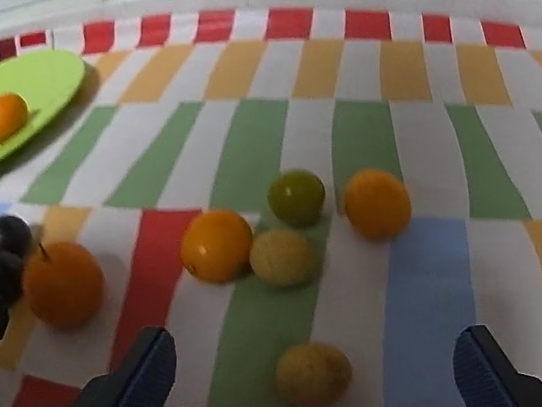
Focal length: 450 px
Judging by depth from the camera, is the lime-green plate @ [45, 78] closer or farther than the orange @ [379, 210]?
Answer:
farther
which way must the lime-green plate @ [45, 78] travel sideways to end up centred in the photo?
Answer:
right
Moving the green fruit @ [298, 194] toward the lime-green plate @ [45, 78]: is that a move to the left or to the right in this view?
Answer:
left
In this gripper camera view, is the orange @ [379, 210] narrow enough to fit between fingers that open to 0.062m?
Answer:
yes
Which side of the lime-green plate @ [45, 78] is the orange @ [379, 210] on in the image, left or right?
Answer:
right
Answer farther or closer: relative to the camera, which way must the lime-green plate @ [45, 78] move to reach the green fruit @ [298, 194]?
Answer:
closer
